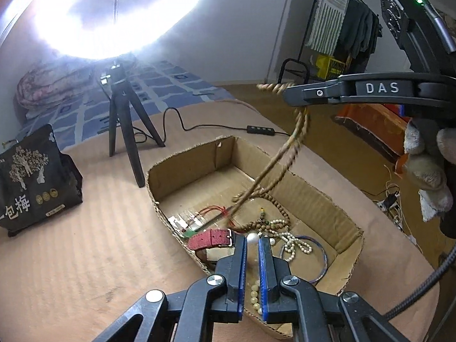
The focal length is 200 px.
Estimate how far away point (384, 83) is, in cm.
7.5
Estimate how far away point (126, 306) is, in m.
0.160
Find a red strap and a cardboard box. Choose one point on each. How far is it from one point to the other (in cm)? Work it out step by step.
Red strap: pixel (210, 240), depth ~ 18.2 cm
Cardboard box: pixel (317, 195), depth ~ 25.6 cm
Offset across the image ~ 13.7 cm
Depth offset = 25.6 - 18.2 = 7.4 cm
Total distance = sqrt(offset across the image**2 + depth offset**2) = sqrt(13.7**2 + 7.4**2) = 15.6 cm
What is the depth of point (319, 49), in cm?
143.5
